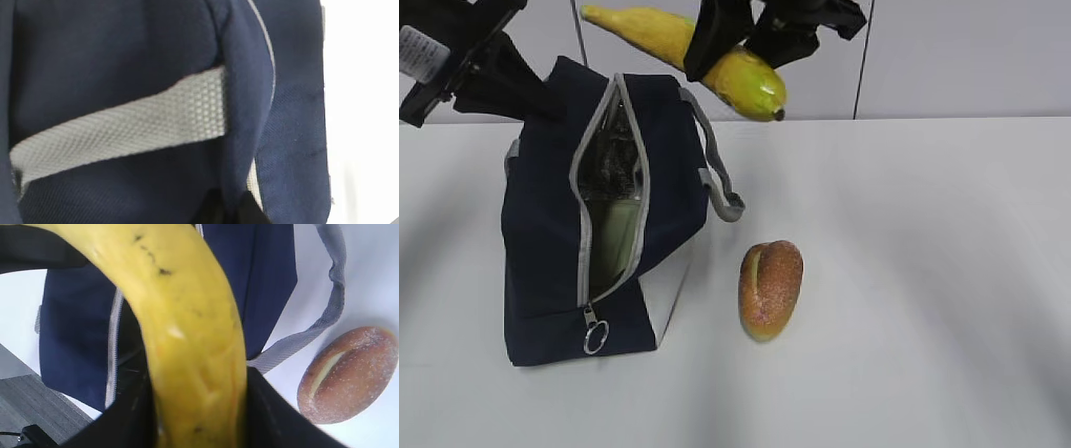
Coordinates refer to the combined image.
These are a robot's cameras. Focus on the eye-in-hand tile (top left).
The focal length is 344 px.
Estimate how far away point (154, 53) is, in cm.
11.7
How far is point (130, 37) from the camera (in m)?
0.12
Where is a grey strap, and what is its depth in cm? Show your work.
Position in the image: (126, 132)
Edges: (13, 166), (224, 100)
Apparent size = √((224 − 13)² + (166 − 100)²) = 221 px
True size ≈ 7.3 cm
Distance from the camera = focal length × true size / apparent size = 344 × 7.3 / 221 = 11.4 cm
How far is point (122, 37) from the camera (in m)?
0.12
